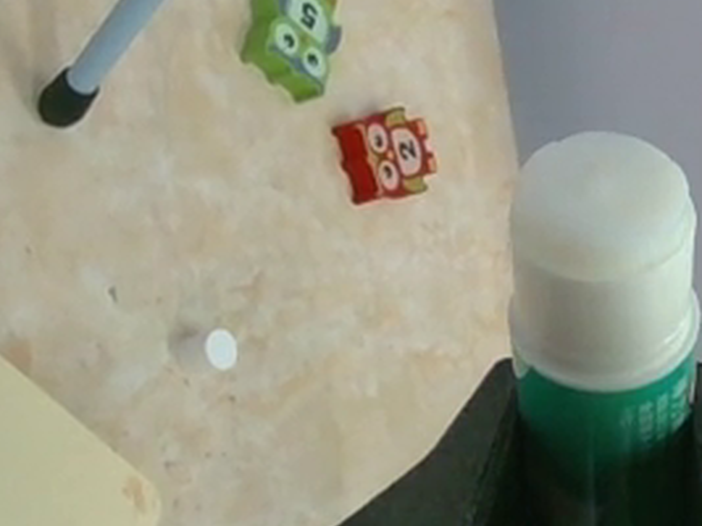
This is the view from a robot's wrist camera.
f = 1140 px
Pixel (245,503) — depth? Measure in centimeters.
Looks like 59.2 cm.
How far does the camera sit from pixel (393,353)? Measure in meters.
Roughly 0.698 m.
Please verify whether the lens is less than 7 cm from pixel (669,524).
No.
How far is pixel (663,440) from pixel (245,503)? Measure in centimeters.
About 49.3 cm apart.
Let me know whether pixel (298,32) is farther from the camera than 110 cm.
No.
